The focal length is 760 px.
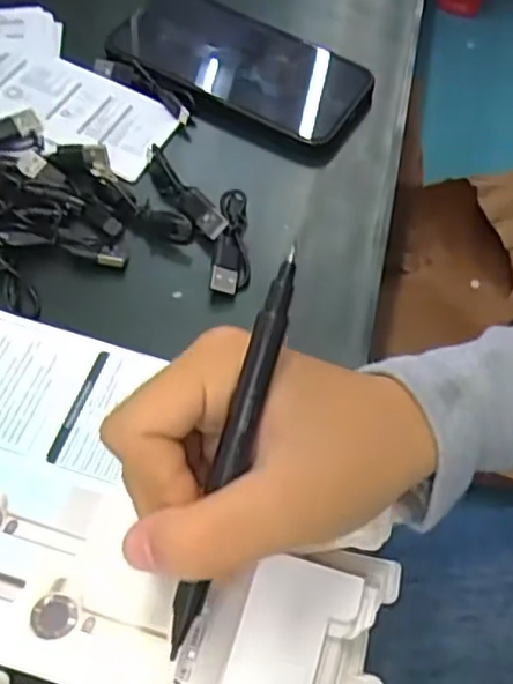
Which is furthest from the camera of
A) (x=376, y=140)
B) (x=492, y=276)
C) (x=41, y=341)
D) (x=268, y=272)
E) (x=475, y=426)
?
(x=492, y=276)

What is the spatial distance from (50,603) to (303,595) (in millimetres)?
83

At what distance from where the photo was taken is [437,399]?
252 millimetres

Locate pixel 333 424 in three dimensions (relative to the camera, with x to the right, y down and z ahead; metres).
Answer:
(0.023, 0.025, 0.232)

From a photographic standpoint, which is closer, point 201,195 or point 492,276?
point 201,195

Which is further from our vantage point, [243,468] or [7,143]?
[7,143]

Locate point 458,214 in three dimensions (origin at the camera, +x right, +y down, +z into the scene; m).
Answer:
(0.329, -0.209, 1.213)

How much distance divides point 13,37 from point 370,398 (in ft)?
1.104

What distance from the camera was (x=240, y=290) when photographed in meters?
0.368

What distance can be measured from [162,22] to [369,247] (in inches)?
7.58

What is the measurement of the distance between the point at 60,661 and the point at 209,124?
0.292 metres

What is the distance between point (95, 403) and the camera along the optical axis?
294 millimetres

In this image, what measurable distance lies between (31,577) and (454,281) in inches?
41.62

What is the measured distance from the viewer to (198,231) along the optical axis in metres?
0.377

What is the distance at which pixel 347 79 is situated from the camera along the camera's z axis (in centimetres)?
43.5

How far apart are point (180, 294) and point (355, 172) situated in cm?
12.3

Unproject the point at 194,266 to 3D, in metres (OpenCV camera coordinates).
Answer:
(-0.030, -0.037, 0.372)

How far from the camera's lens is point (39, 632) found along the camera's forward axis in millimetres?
251

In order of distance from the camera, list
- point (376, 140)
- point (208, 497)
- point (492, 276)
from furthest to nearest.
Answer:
point (492, 276)
point (376, 140)
point (208, 497)

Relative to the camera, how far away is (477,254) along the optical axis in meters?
1.195

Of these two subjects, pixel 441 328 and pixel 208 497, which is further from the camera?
pixel 441 328

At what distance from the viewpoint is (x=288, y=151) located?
41.6 cm

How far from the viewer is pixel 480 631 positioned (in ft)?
1.220
